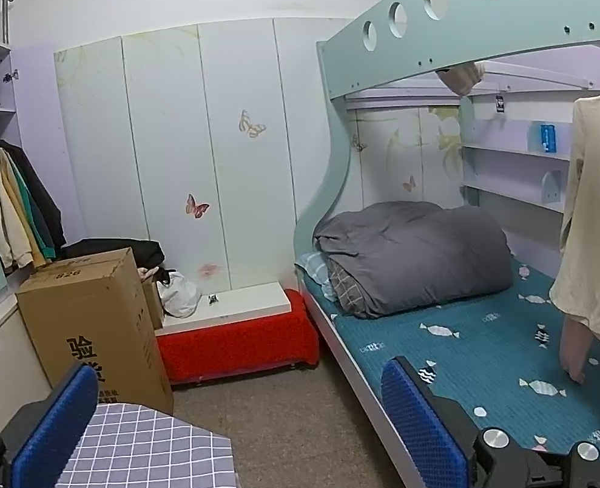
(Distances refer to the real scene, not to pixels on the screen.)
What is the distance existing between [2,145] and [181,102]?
945 millimetres

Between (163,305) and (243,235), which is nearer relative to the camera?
(163,305)

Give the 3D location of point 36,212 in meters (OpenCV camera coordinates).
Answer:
(-1.132, -0.153, 1.328)

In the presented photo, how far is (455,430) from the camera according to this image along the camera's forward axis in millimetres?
83

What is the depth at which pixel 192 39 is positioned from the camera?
5.488 feet

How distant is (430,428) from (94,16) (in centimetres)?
220.3

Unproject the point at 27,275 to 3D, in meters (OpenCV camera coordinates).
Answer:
(-1.221, 0.133, 1.363)

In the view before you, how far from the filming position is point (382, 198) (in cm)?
212.4

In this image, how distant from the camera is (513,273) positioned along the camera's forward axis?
5.719 feet

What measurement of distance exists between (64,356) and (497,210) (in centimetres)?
235.8

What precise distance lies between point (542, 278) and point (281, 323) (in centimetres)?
137.7

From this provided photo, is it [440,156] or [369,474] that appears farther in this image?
[440,156]

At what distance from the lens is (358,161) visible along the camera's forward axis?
80.31 inches

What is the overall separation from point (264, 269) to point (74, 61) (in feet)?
5.158

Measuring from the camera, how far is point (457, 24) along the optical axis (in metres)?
0.778

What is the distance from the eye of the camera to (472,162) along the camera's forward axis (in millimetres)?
2138

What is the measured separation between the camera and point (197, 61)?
1710 millimetres

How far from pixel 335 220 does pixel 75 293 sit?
51.58 inches

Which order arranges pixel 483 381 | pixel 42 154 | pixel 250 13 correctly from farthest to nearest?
pixel 250 13 > pixel 42 154 > pixel 483 381

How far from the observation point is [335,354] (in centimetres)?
151.7

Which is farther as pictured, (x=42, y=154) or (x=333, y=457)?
(x=42, y=154)

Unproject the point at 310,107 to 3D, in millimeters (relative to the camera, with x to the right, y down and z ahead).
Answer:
(74, -727, 1908)

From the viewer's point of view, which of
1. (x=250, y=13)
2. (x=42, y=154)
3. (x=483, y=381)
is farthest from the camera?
(x=250, y=13)
